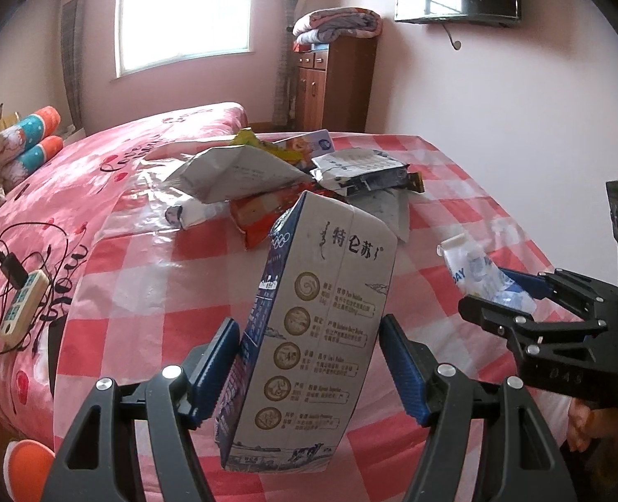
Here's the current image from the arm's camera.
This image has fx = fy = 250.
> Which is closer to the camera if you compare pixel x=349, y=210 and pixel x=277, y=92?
Pretty sure it's pixel x=349, y=210.
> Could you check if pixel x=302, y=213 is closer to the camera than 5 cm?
nope
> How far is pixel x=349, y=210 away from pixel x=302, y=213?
It comes to 2.3 cm.
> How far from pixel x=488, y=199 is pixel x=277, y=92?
242.8 cm or so.
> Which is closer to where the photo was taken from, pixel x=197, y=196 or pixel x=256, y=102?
Pixel x=197, y=196 is closer.
